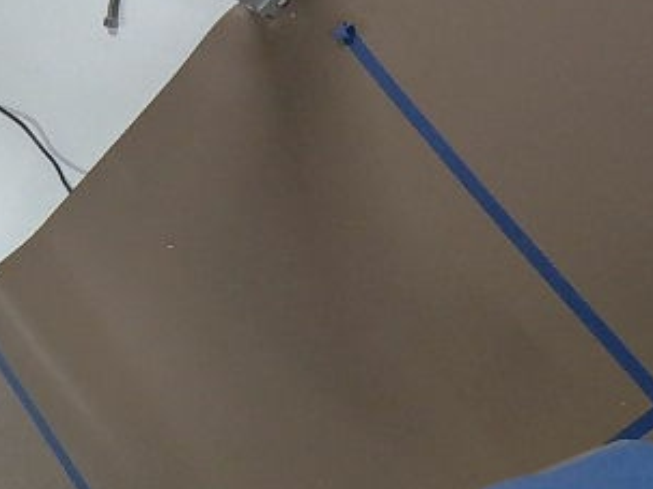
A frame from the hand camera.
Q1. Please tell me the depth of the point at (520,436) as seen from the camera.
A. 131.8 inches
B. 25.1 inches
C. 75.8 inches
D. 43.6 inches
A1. B. 25.1 inches

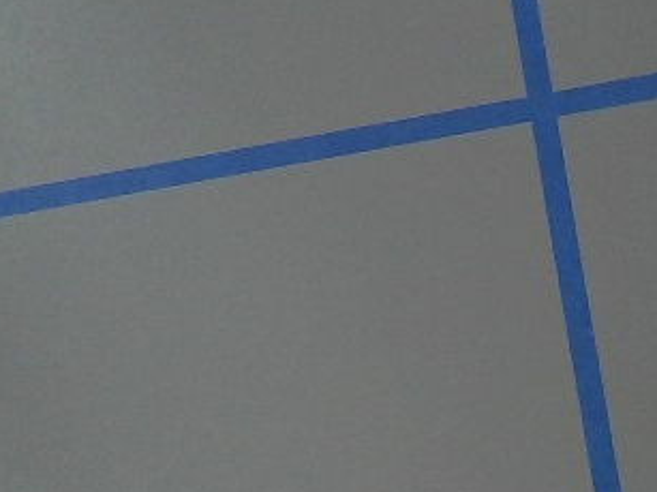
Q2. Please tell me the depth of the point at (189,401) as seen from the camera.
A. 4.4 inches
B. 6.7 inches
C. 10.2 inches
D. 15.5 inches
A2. D. 15.5 inches

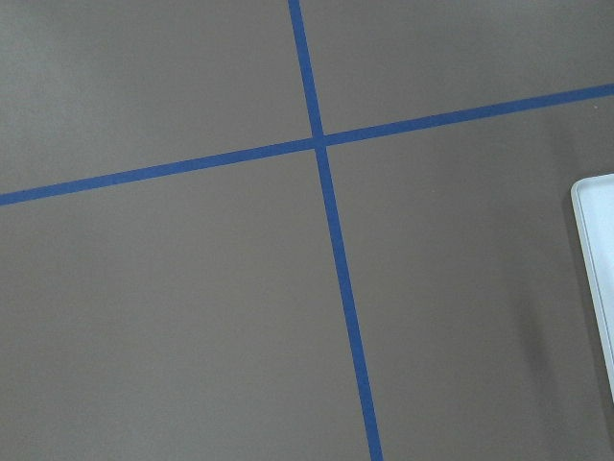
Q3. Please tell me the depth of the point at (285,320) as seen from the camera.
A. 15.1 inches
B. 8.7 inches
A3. A. 15.1 inches

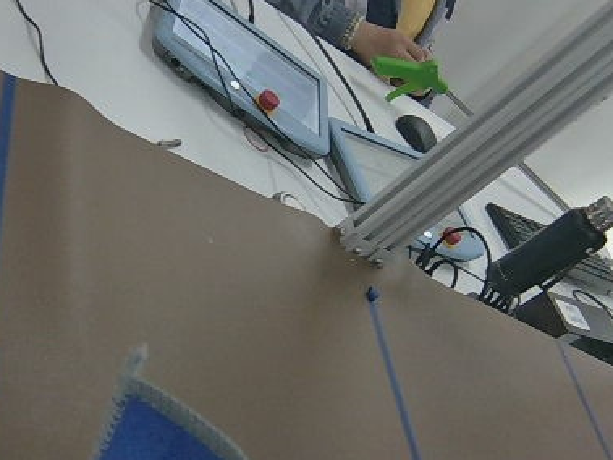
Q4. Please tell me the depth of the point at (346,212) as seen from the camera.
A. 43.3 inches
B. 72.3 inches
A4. A. 43.3 inches

